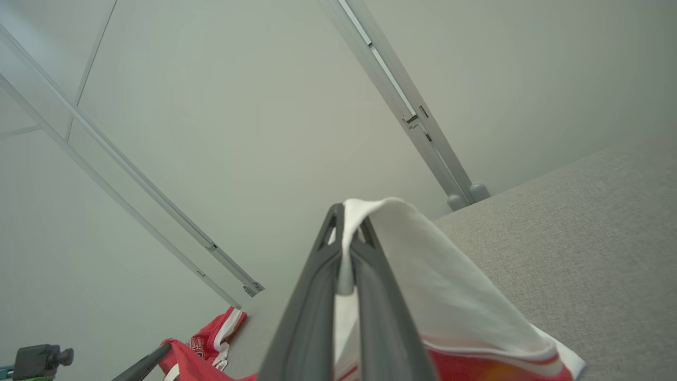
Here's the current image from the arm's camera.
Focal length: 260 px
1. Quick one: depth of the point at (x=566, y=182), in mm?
Estimated at 346 mm.
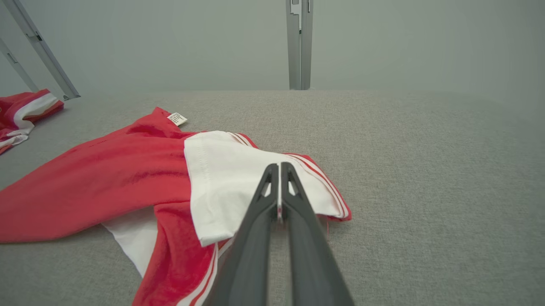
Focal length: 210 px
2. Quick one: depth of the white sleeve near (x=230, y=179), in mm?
Estimated at 196 mm.
